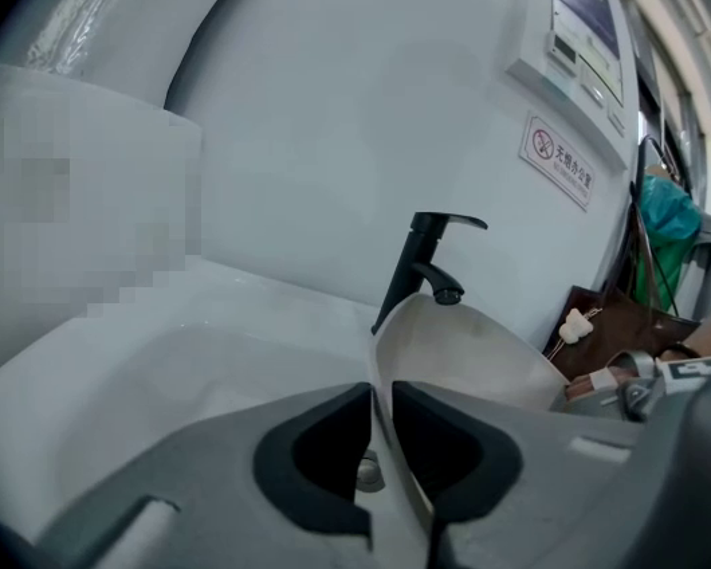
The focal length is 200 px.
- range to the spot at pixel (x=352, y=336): 28.9 centimetres
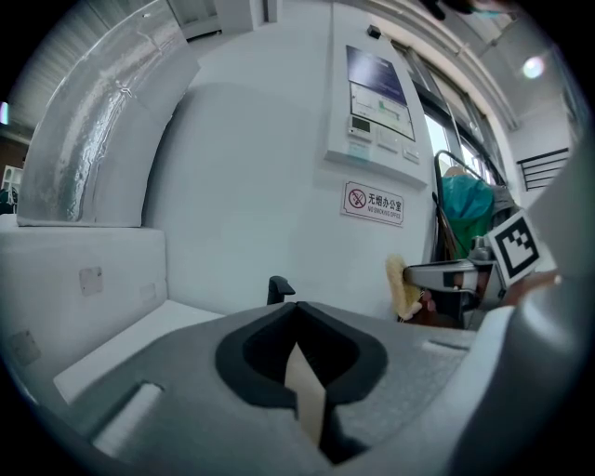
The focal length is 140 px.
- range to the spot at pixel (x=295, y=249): 41.3 centimetres
